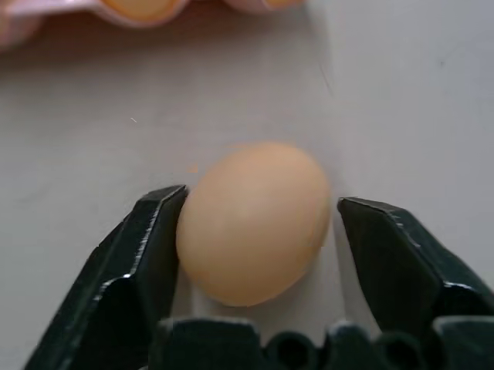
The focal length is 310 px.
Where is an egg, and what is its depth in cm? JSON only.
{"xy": [255, 217], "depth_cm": 7.4}
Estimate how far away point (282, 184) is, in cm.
7.9
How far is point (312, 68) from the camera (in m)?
0.131
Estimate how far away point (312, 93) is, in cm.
12.6
